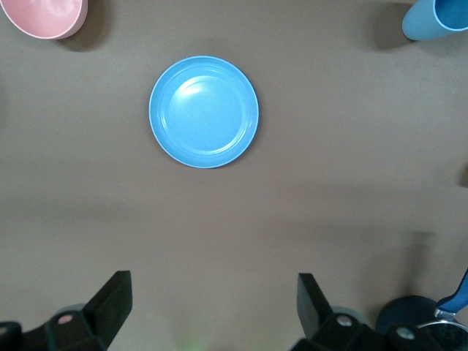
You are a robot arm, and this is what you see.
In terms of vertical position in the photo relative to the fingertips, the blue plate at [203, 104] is further up.
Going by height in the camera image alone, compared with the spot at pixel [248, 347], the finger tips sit higher.
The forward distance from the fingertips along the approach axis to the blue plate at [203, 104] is 15 in.
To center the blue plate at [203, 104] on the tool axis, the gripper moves 2 in to the left and 6 in up.
